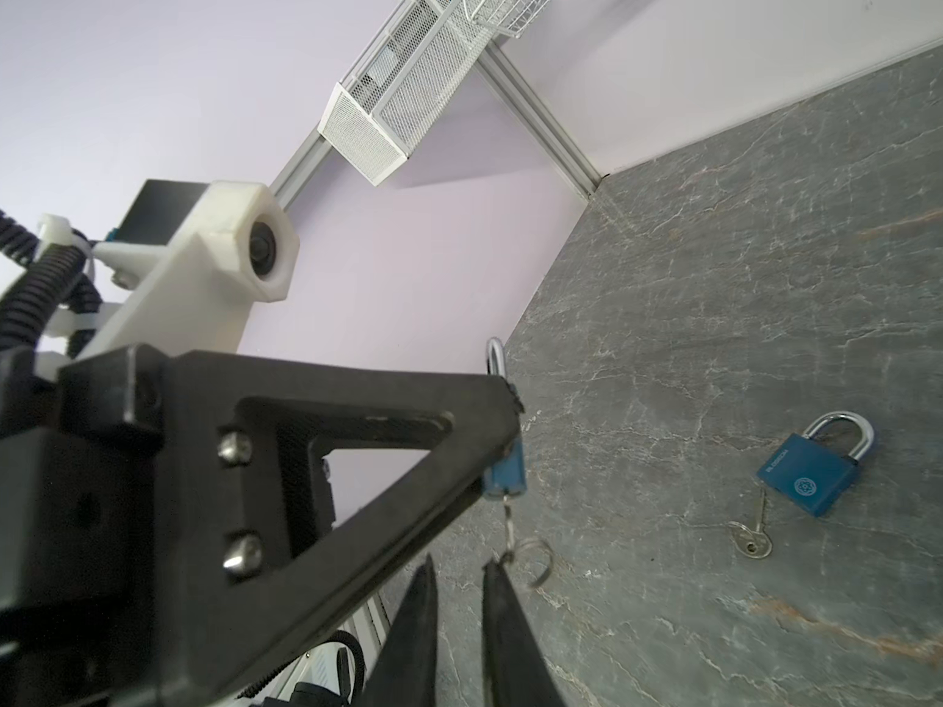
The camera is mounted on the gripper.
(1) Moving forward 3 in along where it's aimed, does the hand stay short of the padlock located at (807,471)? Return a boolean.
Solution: True
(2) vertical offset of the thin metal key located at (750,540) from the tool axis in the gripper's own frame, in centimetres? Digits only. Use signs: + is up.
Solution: -13.1
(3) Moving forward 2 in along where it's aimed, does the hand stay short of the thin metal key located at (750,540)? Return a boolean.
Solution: True
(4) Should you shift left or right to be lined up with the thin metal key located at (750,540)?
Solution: right
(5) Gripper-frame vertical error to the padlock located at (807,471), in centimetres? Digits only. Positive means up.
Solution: -8.4
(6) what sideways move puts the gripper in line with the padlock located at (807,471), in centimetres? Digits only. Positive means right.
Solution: +21.3
